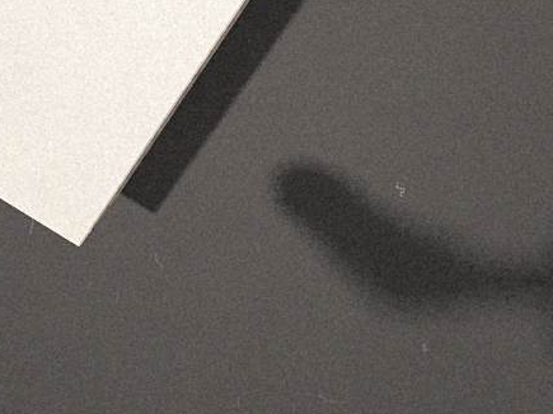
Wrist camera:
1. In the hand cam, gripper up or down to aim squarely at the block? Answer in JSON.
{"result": "up"}
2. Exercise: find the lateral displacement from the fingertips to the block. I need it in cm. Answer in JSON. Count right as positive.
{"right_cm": -4.5}
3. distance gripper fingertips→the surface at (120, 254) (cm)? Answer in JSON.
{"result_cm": 13.6}
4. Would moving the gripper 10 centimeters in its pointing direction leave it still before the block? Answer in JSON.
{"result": false}
